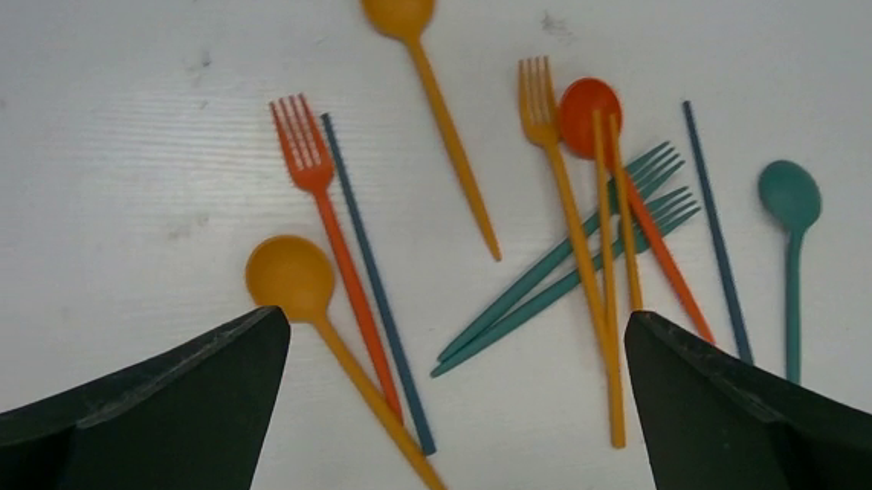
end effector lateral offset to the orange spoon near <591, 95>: Right by 0.068 m.
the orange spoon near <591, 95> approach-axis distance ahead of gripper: 0.198 m.
